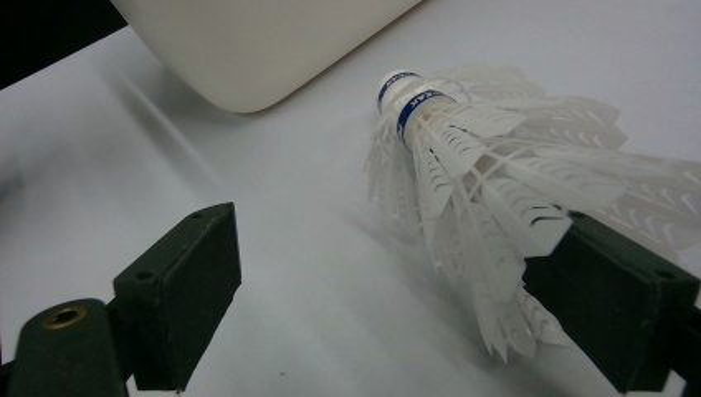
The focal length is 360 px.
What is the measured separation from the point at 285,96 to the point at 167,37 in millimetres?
67

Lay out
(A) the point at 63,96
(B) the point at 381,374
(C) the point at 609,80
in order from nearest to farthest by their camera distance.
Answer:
(B) the point at 381,374, (C) the point at 609,80, (A) the point at 63,96

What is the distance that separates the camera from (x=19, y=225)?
0.210 meters

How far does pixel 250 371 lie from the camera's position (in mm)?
124

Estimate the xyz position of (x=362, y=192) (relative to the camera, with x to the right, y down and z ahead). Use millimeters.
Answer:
(6, -2, 161)

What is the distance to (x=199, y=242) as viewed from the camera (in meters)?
0.076

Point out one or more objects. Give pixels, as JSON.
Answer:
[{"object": "shuttlecock", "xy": [496, 182]}]

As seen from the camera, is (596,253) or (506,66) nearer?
(596,253)

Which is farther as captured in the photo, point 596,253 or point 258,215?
point 258,215

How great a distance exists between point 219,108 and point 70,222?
107 mm

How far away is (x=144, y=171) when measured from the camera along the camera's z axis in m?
0.212

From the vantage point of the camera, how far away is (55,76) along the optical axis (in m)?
0.340

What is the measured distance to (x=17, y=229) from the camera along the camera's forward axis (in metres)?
0.209

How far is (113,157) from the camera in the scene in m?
0.230

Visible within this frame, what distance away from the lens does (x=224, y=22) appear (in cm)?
16.8

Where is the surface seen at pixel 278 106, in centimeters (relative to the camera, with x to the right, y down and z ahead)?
(-4.3, -5.5, 21.8)

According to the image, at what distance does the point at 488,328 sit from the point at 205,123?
0.648 ft

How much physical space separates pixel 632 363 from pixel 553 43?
0.180m
